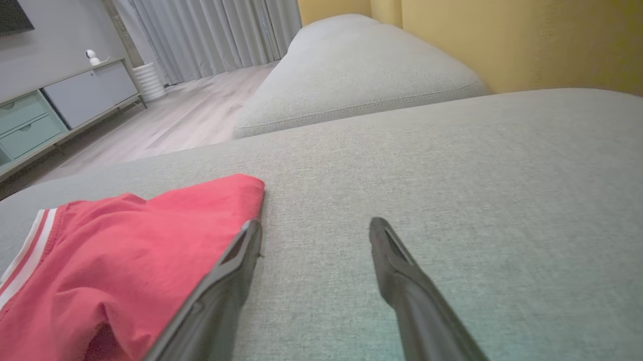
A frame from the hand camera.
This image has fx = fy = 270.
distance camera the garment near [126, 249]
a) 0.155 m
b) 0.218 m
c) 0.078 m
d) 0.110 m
a
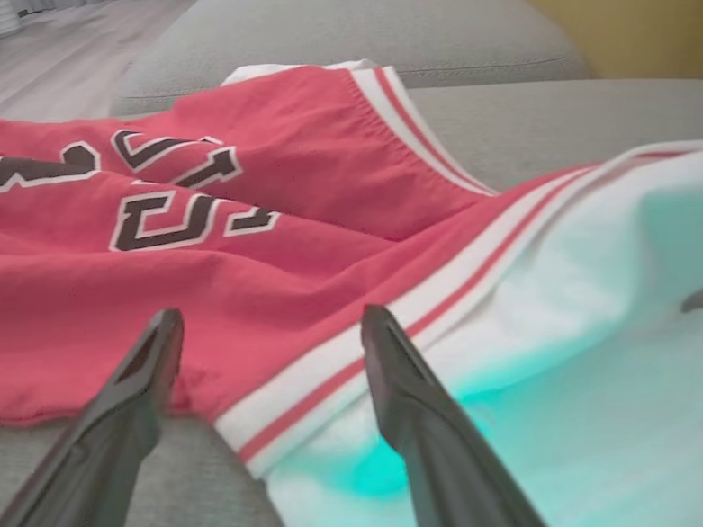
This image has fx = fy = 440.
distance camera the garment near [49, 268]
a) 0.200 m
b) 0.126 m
b
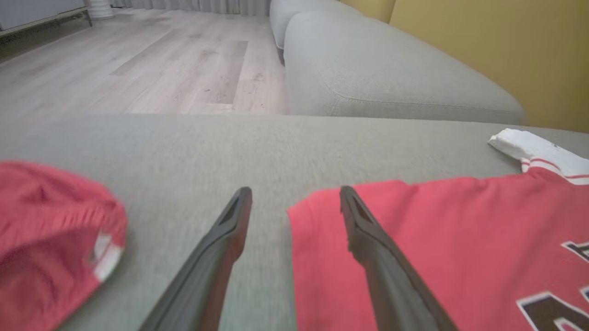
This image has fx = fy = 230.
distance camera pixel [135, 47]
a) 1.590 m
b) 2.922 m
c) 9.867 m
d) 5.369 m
a
